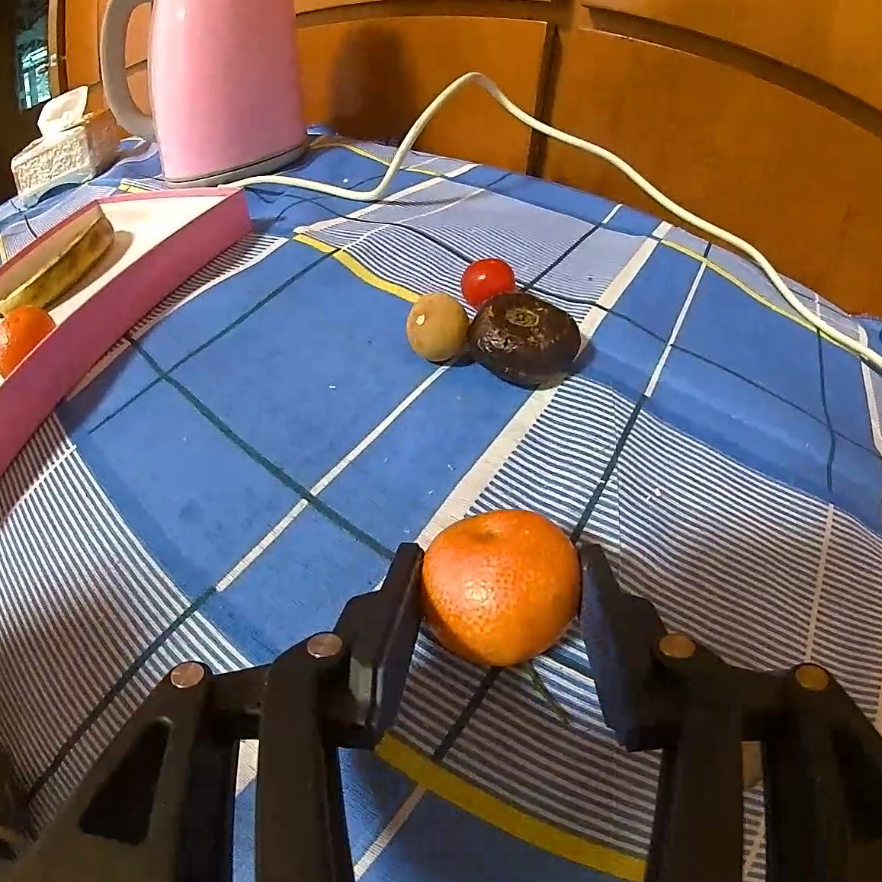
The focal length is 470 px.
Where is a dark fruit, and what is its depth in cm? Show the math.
Pixel: (528, 341)
Edge pixels: (476, 316), (572, 364)
Apparent size = √((572 - 476)² + (364 - 316)²) = 107 px
Real size ≈ 4.2 cm
Depth = focal length · real size / apparent size = 470 · 4.2 / 107 = 18.4 cm
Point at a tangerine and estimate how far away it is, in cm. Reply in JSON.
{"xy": [502, 575], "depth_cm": 10.1}
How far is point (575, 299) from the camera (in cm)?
22.9
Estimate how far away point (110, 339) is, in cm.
16.1
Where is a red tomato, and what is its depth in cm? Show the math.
Pixel: (490, 276)
Edge pixels: (462, 291), (511, 268)
Apparent size = √((511 - 462)² + (291 - 268)²) = 54 px
Real size ≈ 2.5 cm
Depth = focal length · real size / apparent size = 470 · 2.5 / 54 = 21.8 cm
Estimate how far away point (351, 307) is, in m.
0.204
